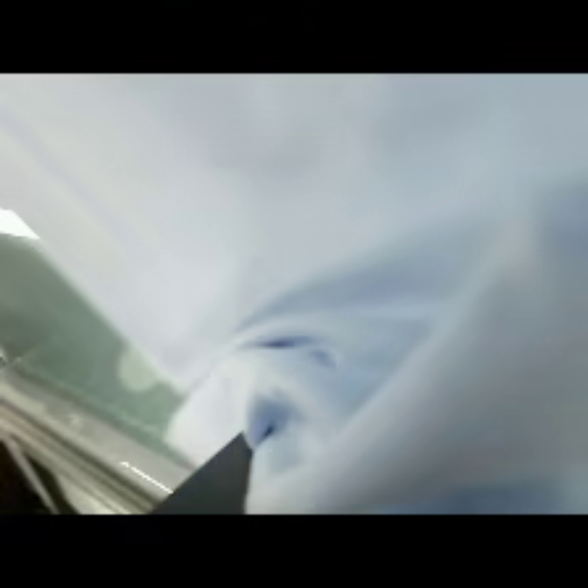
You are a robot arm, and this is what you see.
What distance is the surface at (200, 497) from the camera at, in inches? Roughly is fine. Return JSON.
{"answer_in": 5}
